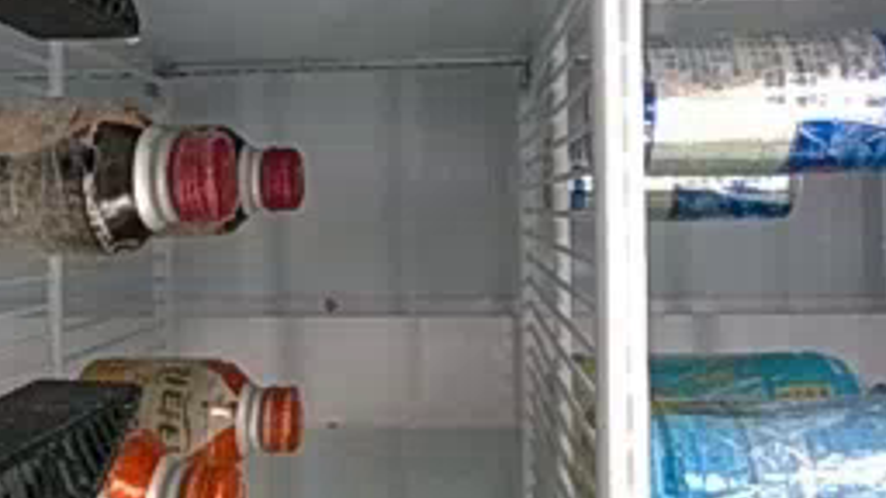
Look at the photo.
Prompt: Would a sleeve tailored to the red-capped bottle at (32,174) be too loose on the red cap at (202,164)?
Response: yes

Prompt: In a horizontally flipped print of this photo, which half, right or left, should you tell a friend to check for the red-capped bottle at (32,174)?
Response: right

Prompt: After img = np.fliplr(img), which side of the red cap at (202,164) is the red-capped bottle at (32,174) on, right or left?
Response: right

Prompt: Claim one: the red-capped bottle at (32,174) is bigger than the red cap at (202,164). Claim two: the red cap at (202,164) is bigger than the red-capped bottle at (32,174). Which claim is true, claim two or claim one?
Response: claim one

